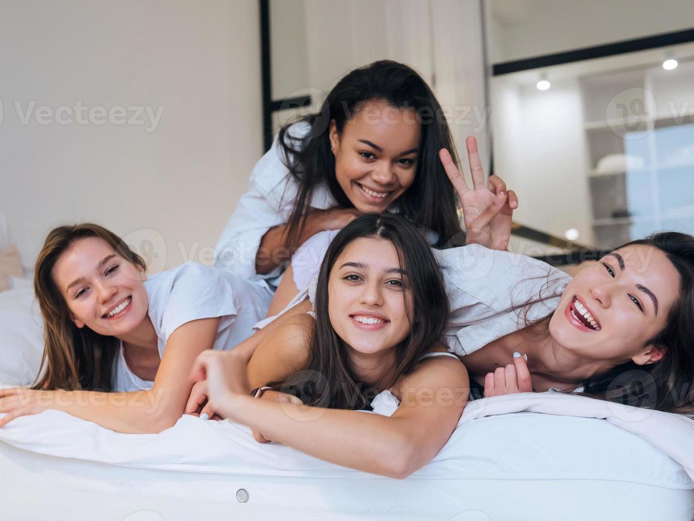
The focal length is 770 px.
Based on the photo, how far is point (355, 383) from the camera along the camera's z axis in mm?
1341

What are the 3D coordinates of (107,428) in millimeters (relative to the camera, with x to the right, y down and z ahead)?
(-436, 307, 1393)

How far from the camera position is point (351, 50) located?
12.1ft

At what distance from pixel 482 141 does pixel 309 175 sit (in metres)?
1.69

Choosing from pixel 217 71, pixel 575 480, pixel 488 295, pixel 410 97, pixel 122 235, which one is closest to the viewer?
pixel 575 480

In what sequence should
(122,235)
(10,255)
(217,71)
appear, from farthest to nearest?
1. (217,71)
2. (122,235)
3. (10,255)

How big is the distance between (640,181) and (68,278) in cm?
261

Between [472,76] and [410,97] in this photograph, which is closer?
[410,97]

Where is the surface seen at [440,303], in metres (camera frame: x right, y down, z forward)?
(0.16, 0.07, 1.32)

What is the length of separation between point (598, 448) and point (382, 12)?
9.56 feet

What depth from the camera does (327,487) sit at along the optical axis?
114 cm

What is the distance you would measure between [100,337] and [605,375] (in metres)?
1.10

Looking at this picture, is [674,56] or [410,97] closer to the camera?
[410,97]

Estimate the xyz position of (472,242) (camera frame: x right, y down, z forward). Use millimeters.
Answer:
(267, -37, 1624)

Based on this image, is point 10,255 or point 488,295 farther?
point 10,255

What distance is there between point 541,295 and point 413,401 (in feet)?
1.30

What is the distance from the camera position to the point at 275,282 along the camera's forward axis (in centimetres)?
200

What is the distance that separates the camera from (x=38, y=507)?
4.19 ft

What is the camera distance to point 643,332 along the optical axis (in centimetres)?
124

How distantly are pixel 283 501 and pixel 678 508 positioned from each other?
1.83 ft

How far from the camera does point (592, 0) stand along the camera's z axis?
3324 millimetres

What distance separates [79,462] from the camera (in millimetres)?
1330

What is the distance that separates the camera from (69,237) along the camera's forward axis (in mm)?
1650
